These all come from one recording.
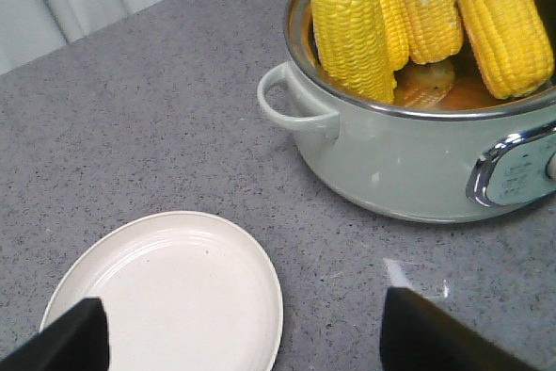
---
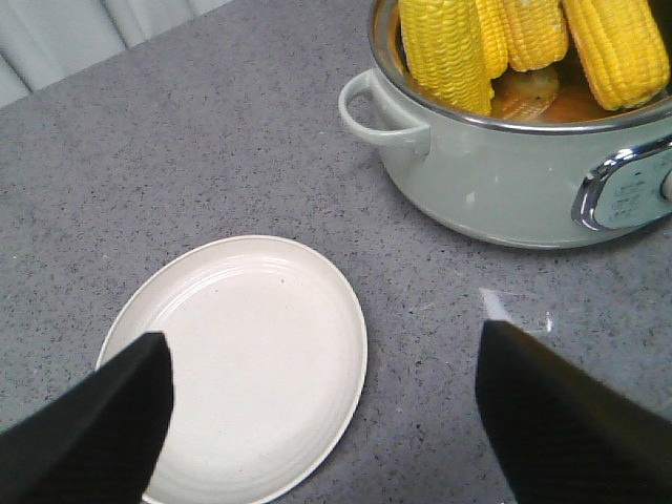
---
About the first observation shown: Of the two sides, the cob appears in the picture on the right.
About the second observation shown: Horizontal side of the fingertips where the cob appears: right
